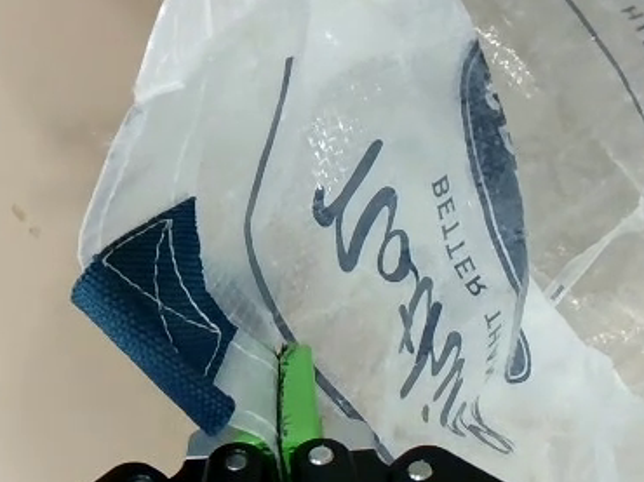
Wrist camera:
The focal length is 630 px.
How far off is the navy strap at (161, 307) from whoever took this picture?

around 14 cm

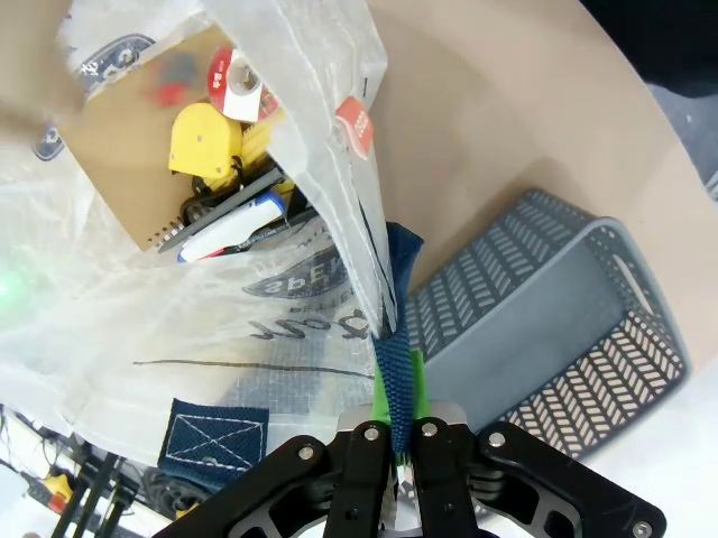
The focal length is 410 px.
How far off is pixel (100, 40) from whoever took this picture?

around 18 cm

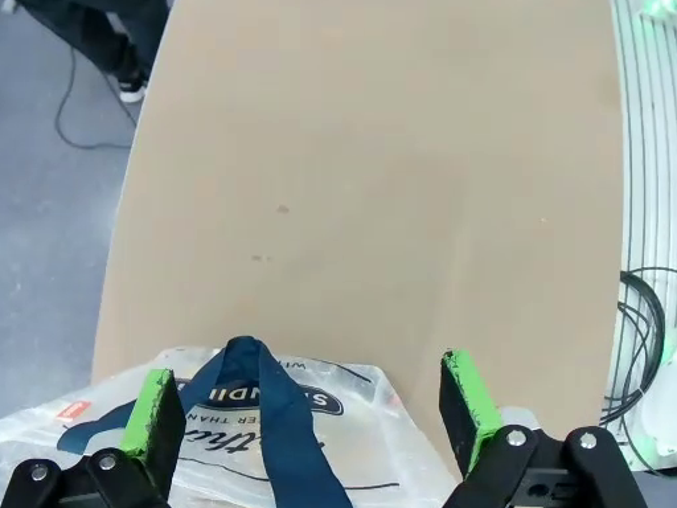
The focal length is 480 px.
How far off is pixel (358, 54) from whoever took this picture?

around 53 cm

